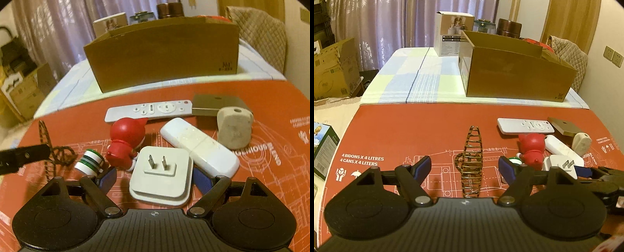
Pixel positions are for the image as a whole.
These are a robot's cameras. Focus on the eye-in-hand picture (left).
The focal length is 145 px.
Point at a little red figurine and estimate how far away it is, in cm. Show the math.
Location: (125, 143)
Endpoints: (110, 139), (139, 145)
Span in pixels = √((139 - 110)² + (145 - 139)²) = 30 px
Real span ≈ 3.7 cm
Distance from the camera = focal length × real span / span in pixels = 145 × 3.7 / 30 = 17.9 cm
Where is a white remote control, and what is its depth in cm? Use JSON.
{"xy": [149, 110], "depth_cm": 22.6}
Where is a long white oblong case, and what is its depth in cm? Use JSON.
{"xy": [199, 147], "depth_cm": 16.3}
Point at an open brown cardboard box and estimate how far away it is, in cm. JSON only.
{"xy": [164, 52], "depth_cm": 25.6}
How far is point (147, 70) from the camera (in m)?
0.287
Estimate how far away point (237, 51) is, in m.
0.246
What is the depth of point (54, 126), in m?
0.281
